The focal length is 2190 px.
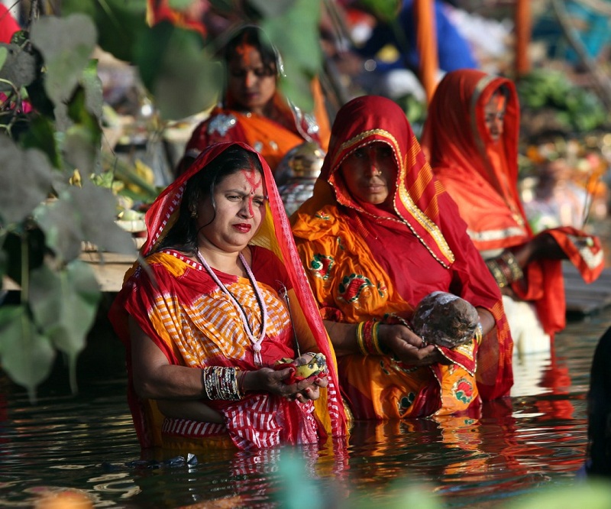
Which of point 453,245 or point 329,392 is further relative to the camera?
point 453,245

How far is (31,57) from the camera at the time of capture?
509 centimetres

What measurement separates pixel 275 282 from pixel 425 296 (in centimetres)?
122

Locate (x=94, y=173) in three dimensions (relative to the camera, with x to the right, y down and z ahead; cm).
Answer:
(-48, -18, 499)

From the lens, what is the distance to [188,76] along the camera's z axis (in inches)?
143

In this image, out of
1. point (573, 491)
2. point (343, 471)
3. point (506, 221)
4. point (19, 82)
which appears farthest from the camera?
point (506, 221)

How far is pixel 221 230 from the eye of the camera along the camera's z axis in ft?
27.0

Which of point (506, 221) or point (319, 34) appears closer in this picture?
point (319, 34)

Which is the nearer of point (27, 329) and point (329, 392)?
point (27, 329)

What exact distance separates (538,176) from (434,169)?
1239cm

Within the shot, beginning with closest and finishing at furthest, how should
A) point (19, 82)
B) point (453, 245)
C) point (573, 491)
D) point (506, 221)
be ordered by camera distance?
point (573, 491)
point (19, 82)
point (453, 245)
point (506, 221)

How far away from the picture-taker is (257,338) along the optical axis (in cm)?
814

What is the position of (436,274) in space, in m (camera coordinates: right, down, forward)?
(0.60, 0.09, 9.98)

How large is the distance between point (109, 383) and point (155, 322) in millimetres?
5342

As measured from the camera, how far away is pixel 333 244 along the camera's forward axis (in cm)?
980

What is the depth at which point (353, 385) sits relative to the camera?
9664 millimetres

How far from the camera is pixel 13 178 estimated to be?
13.4 feet

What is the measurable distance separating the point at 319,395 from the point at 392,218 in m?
1.80

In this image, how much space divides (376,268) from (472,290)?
71 centimetres

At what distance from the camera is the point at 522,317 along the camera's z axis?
13.0 meters

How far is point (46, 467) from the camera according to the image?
8367 millimetres

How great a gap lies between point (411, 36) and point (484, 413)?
16661 millimetres

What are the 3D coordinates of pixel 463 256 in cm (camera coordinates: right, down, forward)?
(74, 1, 1018)
